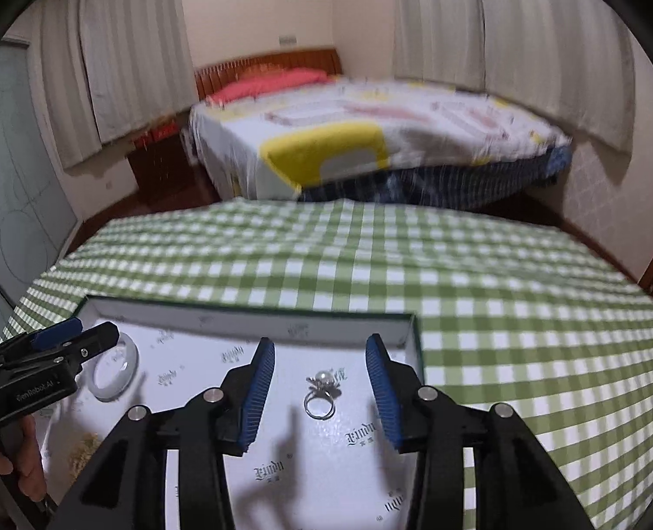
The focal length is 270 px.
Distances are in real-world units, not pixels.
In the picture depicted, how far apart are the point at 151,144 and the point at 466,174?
6.574 feet

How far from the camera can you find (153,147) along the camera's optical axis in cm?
153.2

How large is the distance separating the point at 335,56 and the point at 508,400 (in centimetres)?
291.5

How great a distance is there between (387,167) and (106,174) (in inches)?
96.94

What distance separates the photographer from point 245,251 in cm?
26.9

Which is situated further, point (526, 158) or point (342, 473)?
point (526, 158)

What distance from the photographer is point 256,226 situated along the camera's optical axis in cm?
34.0

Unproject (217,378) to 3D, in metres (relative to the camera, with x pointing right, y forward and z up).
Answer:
(-0.081, 0.172, -0.083)

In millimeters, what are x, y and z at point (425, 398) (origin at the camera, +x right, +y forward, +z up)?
(32, 72, -42)

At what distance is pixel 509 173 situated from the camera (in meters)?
0.676

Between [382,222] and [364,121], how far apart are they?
24.0 cm

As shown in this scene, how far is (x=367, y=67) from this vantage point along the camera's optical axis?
6.144 feet

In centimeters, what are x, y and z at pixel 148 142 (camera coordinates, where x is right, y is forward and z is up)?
(-131.4, 150.9, 94.0)

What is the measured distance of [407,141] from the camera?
45.2 centimetres

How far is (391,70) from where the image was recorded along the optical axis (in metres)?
1.666

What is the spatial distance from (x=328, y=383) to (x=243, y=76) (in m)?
2.287

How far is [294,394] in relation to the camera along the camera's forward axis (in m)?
0.161

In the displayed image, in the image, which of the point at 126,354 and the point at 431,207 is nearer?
the point at 126,354

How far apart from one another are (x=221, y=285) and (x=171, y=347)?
7.9 cm

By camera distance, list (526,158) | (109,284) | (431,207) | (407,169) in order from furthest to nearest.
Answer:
(526,158)
(431,207)
(407,169)
(109,284)

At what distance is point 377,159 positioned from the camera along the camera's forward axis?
0.439 m

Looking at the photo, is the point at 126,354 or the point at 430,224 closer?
the point at 126,354

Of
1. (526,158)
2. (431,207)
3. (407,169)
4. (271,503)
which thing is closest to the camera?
(271,503)
